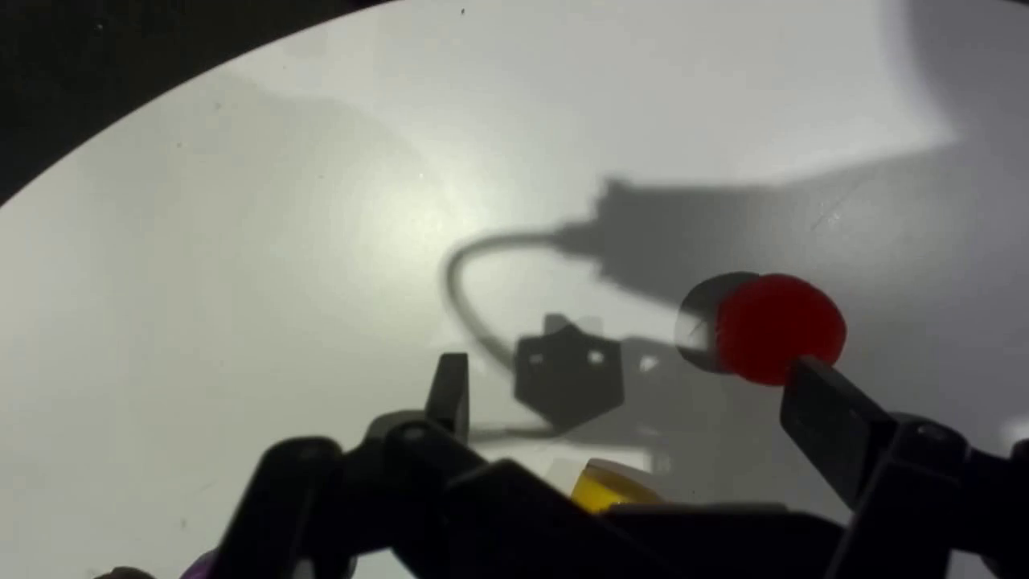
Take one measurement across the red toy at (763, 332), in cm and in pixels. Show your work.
Real size ≈ 4.4 cm
Edges: (718, 352), (833, 304)
Size in pixels = √((833 - 718)² + (352 - 304)²) = 125 px
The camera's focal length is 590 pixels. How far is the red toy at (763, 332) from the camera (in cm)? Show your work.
Distance = focal length · real size / size in pixels = 590 · 4.4 / 125 = 20.8 cm
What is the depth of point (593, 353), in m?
0.261
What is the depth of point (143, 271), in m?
0.272
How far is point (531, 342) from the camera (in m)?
0.262
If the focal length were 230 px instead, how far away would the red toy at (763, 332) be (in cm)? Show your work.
Distance = focal length · real size / size in pixels = 230 · 4.4 / 125 = 8.1 cm
